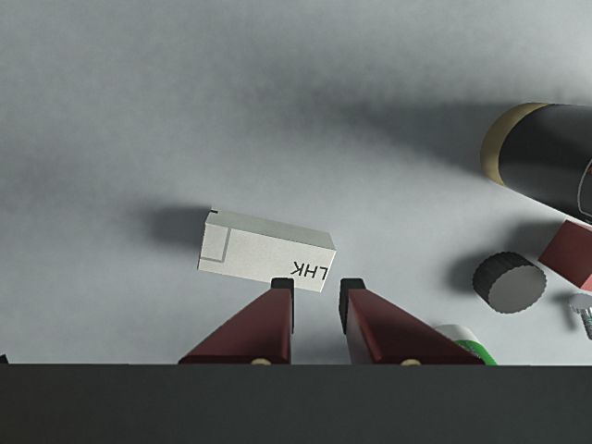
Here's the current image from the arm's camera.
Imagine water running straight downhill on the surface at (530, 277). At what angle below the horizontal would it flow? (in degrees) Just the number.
0

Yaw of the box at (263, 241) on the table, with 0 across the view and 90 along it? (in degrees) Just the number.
16

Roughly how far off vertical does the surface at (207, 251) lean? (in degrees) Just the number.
90

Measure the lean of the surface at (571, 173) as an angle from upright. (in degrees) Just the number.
0

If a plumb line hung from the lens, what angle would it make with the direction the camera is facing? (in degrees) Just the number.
25

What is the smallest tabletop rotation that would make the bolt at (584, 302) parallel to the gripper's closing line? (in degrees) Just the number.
55

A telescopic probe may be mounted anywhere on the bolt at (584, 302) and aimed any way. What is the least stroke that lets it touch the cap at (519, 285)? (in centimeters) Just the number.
4.1

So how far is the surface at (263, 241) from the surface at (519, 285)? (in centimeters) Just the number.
16.0

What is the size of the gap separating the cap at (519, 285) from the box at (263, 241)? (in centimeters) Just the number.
10.4

